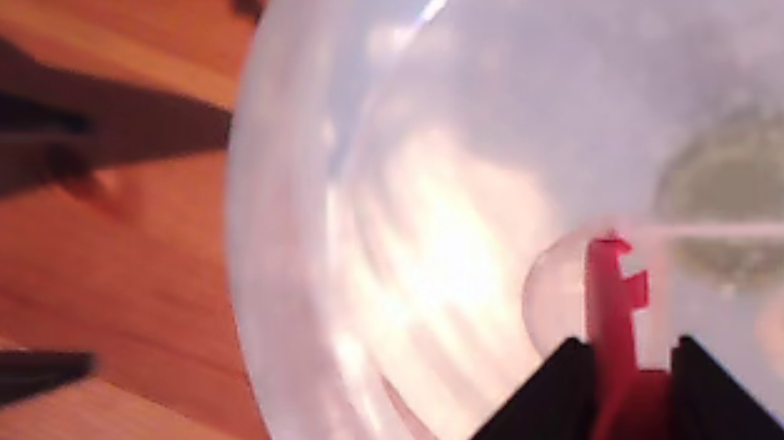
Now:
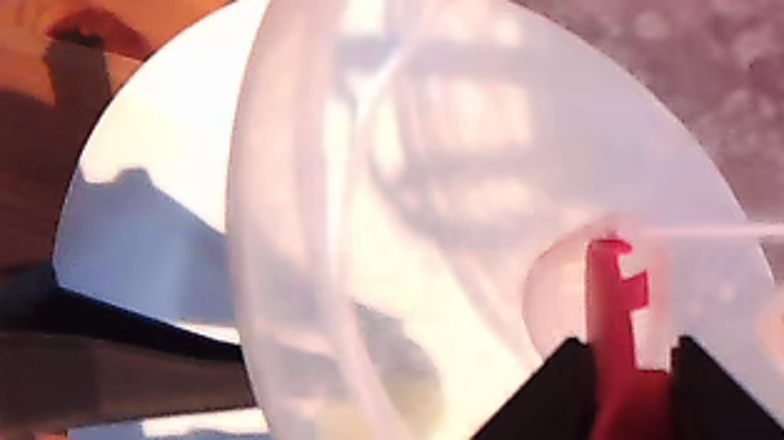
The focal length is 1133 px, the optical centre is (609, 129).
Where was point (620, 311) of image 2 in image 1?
moved
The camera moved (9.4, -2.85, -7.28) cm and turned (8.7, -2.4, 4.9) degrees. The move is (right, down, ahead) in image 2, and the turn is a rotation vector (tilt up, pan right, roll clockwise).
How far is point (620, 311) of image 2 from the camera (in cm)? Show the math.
In image 1: it moved, so can't triangulate
Depth by eye ≈ 12.5 cm
